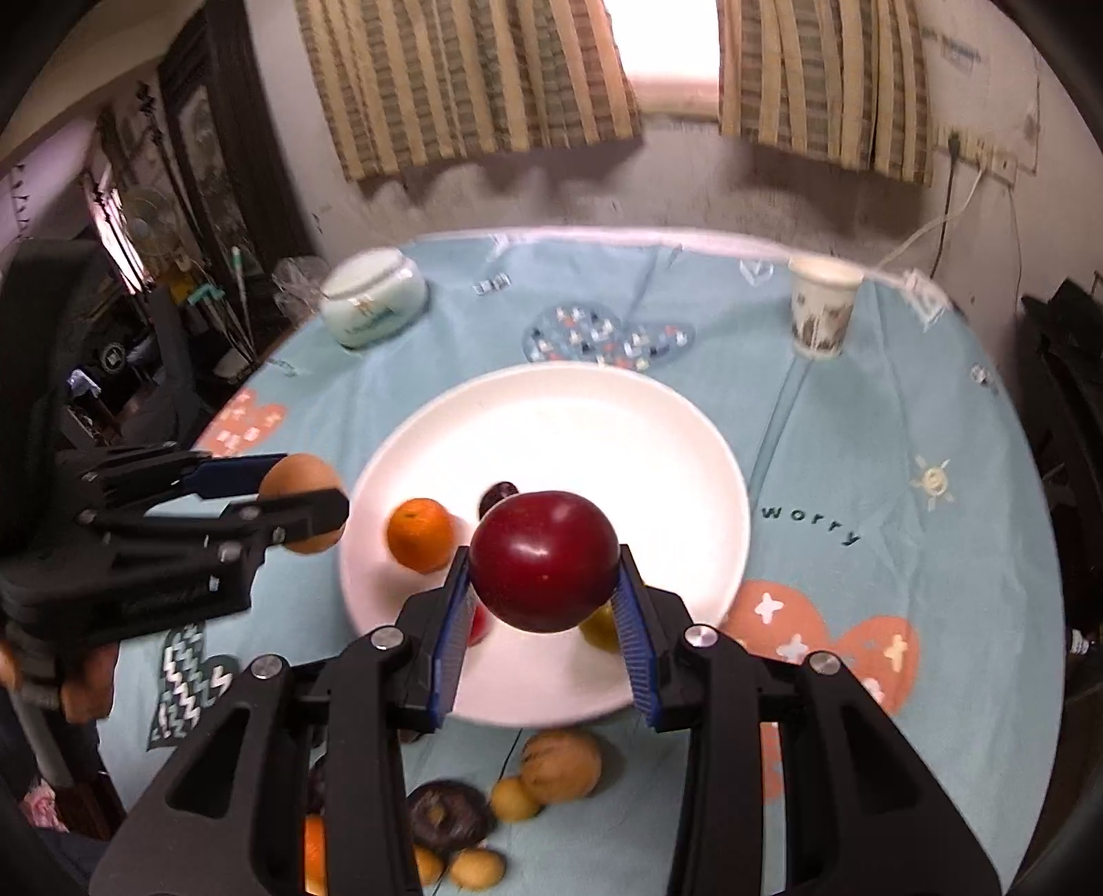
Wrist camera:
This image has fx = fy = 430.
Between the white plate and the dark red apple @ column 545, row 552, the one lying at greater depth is the white plate.
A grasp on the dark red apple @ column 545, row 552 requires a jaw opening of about 3.8cm.
